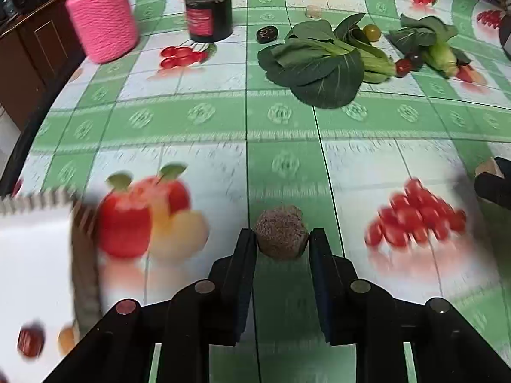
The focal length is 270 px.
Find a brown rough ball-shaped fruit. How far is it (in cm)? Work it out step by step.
Pixel: (280, 238)
Edge pixels: (275, 207), (288, 259)
Size in pixels = sqrt((288 - 275)**2 + (259 - 207)**2) = 54 px
Actual size ~ 2.4 cm
Distance = focal length * actual size / size in pixels = 270 * 2.4 / 54 = 12.0 cm
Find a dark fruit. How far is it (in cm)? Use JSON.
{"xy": [267, 34], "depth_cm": 27.8}
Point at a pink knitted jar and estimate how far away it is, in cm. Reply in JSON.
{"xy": [99, 11], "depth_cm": 20.5}
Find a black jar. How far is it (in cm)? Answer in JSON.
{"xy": [209, 13], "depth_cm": 25.4}
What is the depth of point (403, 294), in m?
0.145
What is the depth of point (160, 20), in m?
0.327
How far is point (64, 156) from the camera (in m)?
0.186
